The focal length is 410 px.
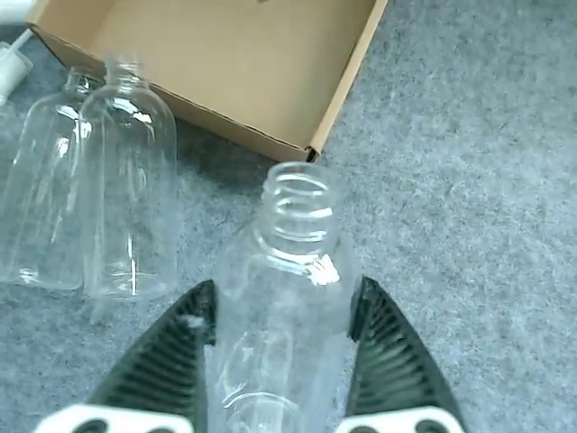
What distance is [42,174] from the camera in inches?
8.75

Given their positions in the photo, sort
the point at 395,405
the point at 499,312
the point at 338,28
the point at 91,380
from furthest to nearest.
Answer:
the point at 338,28
the point at 499,312
the point at 91,380
the point at 395,405

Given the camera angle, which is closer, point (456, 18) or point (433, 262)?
point (433, 262)

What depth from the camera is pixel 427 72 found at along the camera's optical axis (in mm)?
250

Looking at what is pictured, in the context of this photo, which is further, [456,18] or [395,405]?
[456,18]

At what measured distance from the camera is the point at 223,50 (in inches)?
9.48

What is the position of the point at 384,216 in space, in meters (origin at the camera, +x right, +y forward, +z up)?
(0.049, 0.233, 0.001)

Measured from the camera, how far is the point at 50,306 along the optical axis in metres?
0.212

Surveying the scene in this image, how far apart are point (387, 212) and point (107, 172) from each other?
0.158m

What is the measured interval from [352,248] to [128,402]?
6.47 inches

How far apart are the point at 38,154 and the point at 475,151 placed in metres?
0.249

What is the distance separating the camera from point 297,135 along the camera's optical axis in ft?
0.770

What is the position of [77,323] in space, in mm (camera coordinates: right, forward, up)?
(-115, 211, -55)

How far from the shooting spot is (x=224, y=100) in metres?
0.235

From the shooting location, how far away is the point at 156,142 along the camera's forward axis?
9.02 inches

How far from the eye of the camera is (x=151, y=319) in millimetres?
214

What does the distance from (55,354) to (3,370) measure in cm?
2.7

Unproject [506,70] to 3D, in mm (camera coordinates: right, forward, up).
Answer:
(129, 254, 91)

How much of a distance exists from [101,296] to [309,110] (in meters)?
0.153

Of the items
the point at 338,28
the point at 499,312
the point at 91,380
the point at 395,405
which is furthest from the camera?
the point at 338,28

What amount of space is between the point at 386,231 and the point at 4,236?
0.676 feet

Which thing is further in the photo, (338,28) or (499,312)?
(338,28)

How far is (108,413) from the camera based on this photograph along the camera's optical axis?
71mm
